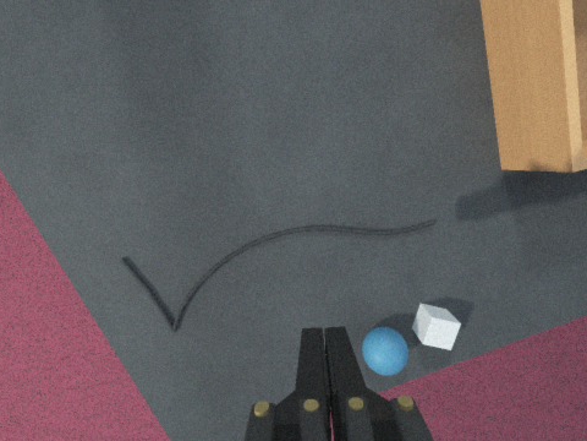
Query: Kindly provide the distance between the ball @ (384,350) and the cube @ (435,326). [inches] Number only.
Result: 2.1
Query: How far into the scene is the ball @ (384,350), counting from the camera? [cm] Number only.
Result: 25.8
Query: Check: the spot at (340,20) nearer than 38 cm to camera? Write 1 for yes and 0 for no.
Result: 1
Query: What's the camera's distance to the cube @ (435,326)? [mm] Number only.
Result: 264
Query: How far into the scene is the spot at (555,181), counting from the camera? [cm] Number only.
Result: 26.2
